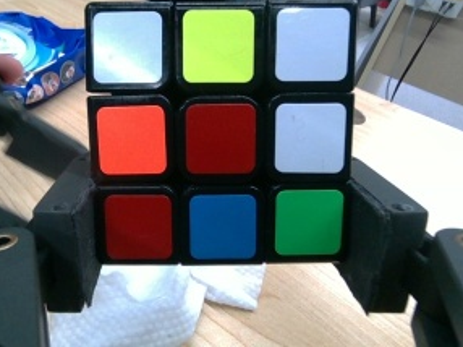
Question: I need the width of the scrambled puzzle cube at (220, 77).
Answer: 59 millimeters

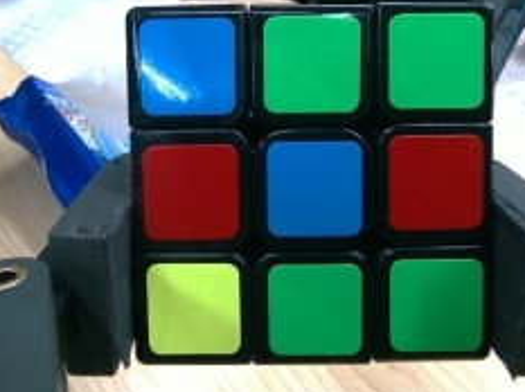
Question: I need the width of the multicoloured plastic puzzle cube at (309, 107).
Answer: 58 millimeters

